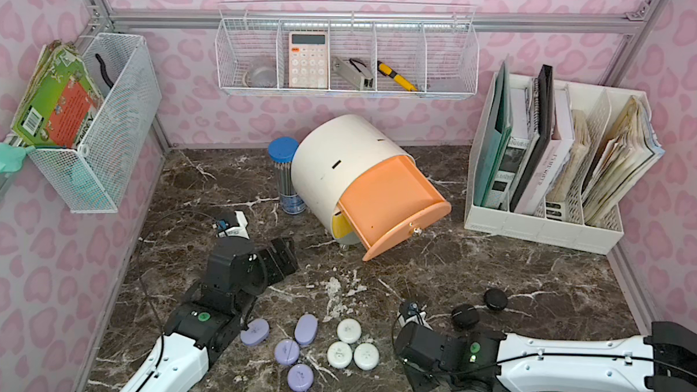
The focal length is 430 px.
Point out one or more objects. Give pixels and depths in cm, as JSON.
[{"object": "orange top drawer", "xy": [386, 202], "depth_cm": 88.0}, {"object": "white round drawer cabinet", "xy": [330, 153], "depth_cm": 93.1}, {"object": "yellow middle drawer", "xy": [340, 226], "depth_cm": 88.6}, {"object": "black binder", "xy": [545, 78], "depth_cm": 93.0}, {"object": "pink white calculator", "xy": [308, 65], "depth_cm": 97.3}, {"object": "stack of magazines", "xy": [631, 144], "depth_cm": 86.2}]
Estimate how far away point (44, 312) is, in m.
0.801
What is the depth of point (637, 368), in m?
0.455
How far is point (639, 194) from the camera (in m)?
1.028
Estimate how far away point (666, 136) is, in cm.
94.3
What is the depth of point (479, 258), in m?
0.999
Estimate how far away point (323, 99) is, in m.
1.167
